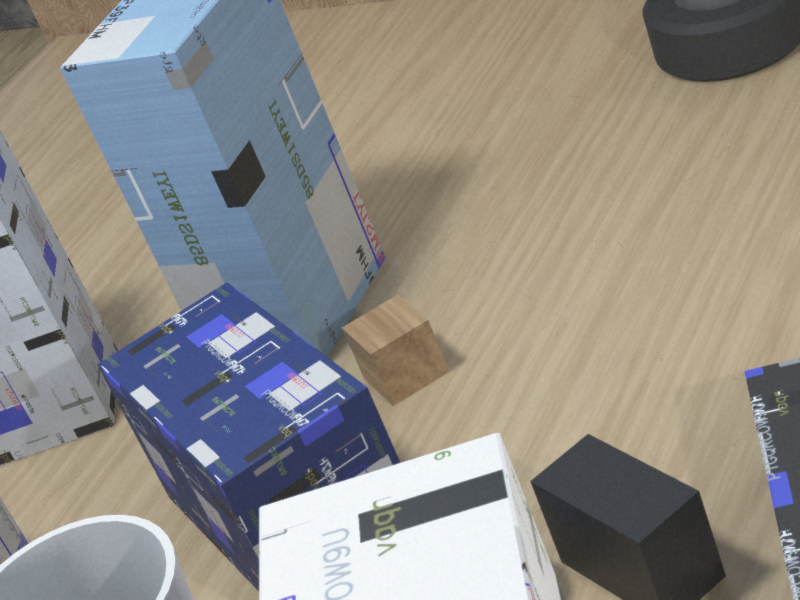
Checking: how far is the box near column 242, row 417 from the block near column 628, row 524 in meters? Leave out the unit.
0.156

For the log: distance between the cube near column 395, row 349 and the spot at column 333, row 7 in meters? Leave out the unit.
0.453

Which object, the block near column 628, row 524 or the cube near column 395, row 349, has more distance to the camera?
cube

Is the box near column 242, row 417 out past 0.89 metres from the camera? Reply YES or NO.
NO

